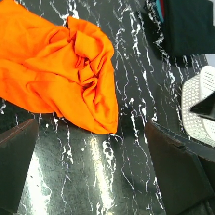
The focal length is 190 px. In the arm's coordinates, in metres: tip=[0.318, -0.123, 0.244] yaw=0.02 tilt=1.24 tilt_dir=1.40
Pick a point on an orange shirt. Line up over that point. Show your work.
Orange shirt: pixel (91, 128)
Spot straight below the gripper: (28, 146)
Error right in the image ≈ 0.117 m
Error up in the image ≈ 0.042 m
Image right, in the arm's axes = (cos(yaw), sin(yaw)) = (cos(0.02), sin(0.02)) = (1.000, 0.020)
Image up, in the arm's axes = (-sin(yaw), cos(yaw)) = (-0.020, 1.000)
Move = error right · image right + error up · image up = 0.117 · (1.000, 0.020) + 0.042 · (-0.020, 1.000) = (0.116, 0.044) m
New position = tip + move = (0.318, -0.123) + (0.116, 0.044) = (0.434, -0.079) m
Length of the move = √(0.116² + 0.044²) = 0.124 m
Lined up before the move (within 0.02 m)? 0.124 ≥ 0.02, so no
